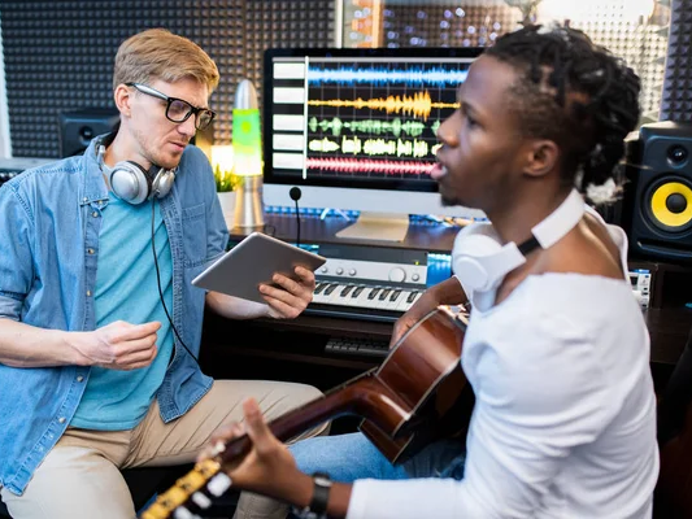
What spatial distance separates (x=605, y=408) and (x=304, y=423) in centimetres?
45

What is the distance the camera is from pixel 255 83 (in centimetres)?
272

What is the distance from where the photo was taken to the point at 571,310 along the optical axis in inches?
35.3

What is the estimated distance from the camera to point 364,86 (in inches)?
84.6

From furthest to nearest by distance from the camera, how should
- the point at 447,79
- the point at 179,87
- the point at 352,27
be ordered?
the point at 352,27, the point at 447,79, the point at 179,87

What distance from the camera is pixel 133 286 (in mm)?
1626

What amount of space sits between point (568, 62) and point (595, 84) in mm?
48

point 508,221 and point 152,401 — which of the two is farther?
point 152,401

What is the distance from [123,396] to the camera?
5.22ft

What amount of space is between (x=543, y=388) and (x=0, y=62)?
294 centimetres

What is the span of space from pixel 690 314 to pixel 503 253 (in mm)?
1210

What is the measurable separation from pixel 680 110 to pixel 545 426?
1.86m

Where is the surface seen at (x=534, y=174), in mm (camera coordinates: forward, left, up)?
(973, -261, 118)

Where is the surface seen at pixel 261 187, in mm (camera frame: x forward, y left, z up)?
(2535, 307, 262)

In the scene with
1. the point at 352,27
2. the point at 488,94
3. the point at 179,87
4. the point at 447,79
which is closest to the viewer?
the point at 488,94

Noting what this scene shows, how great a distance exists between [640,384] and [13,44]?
2906mm

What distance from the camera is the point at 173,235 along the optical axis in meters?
1.70

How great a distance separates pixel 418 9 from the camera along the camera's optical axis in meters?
2.69

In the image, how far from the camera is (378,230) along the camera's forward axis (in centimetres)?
219

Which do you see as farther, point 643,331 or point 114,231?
point 114,231

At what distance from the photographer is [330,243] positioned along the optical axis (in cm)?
206

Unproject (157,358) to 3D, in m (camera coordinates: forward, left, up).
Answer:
(1.66, 0.45, -0.24)

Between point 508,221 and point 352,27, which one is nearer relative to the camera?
point 508,221
